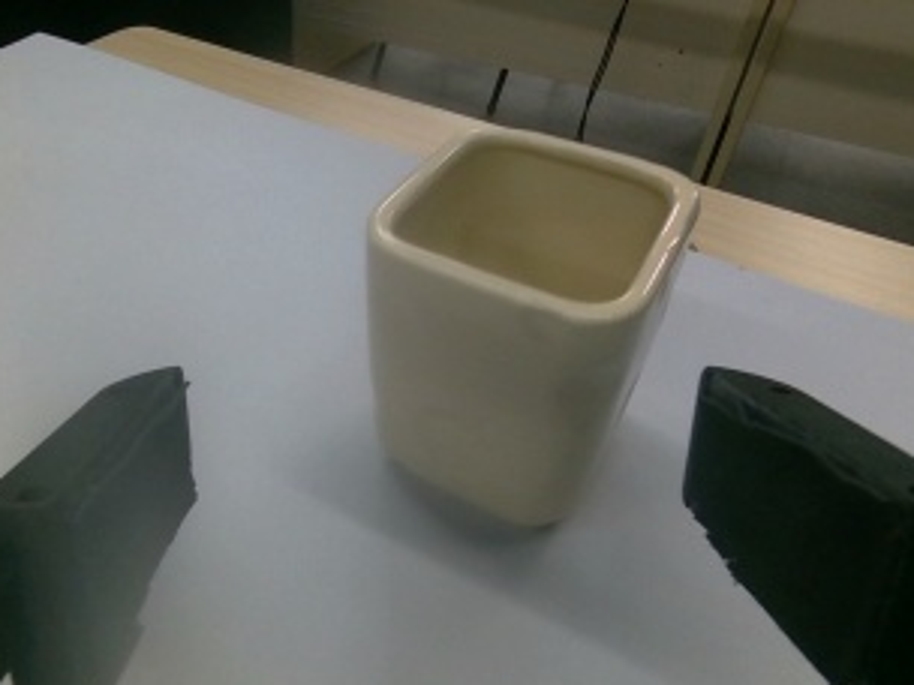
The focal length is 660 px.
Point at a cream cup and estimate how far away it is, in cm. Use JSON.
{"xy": [527, 316], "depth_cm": 16.4}
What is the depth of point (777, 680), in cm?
20.0
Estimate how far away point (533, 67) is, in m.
1.455
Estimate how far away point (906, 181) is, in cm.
157.8
